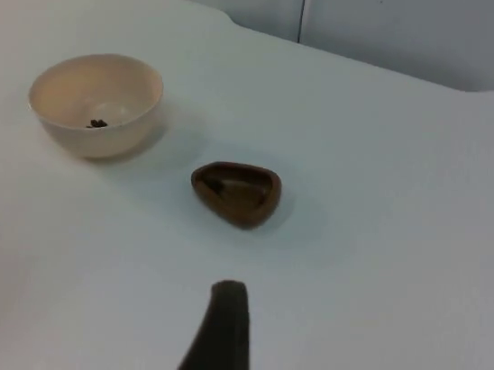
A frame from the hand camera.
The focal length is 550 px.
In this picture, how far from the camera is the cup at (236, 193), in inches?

The camera is 22.4 in from the cup at (236, 193).

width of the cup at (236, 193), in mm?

Around 90 mm, I'd say.

